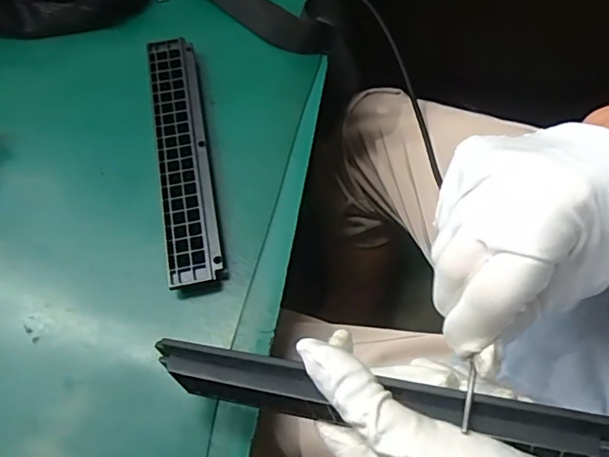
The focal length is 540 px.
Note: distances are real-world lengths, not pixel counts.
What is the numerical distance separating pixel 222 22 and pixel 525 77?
0.78m

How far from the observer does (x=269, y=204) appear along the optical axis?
0.42 meters

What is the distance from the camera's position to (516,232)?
21.4 cm

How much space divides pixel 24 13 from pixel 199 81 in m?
0.19

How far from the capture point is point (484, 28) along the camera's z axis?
1.00 meters

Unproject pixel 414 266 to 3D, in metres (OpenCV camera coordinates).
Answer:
(0.207, 0.071, 1.014)

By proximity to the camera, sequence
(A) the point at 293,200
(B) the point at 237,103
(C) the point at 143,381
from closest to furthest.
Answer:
(C) the point at 143,381, (A) the point at 293,200, (B) the point at 237,103

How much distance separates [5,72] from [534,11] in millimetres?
881

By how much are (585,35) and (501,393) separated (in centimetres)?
99.6

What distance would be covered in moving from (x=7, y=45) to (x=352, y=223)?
40.7 cm

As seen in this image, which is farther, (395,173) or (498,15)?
(498,15)

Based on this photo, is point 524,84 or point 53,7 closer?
point 53,7

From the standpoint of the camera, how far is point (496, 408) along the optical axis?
23.0 cm

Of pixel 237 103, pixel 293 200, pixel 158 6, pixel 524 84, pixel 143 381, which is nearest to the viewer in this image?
pixel 143 381

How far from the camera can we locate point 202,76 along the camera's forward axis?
0.48 m

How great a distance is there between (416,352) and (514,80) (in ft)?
2.71

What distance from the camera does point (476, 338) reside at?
0.23m

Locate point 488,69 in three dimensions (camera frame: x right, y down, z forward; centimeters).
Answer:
(36.5, -31.7, 107.1)

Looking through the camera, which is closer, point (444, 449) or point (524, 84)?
point (444, 449)

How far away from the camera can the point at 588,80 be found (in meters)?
1.07

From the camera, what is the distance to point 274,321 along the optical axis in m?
0.38

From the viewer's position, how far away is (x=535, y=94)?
3.579ft

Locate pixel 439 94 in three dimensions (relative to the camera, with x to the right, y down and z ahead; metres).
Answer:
(0.276, -0.273, 1.103)
